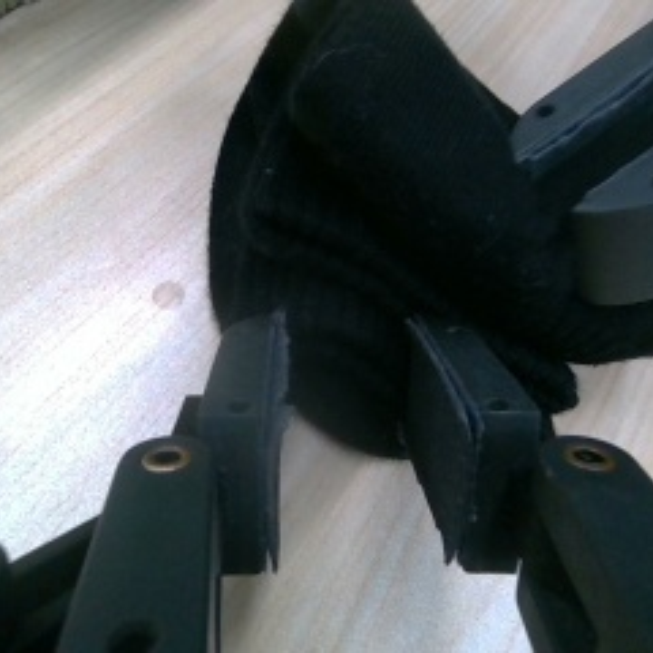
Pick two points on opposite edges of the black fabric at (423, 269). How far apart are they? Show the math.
Actual size ≈ 5.4 cm
Edge pixels: (311, 415), (511, 157)
Apparent size = sqrt((511 - 311)^2 + (415 - 157)^2) = 326 px
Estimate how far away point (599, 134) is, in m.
0.091
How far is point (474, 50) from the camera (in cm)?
18.5
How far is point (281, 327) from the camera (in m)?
0.088
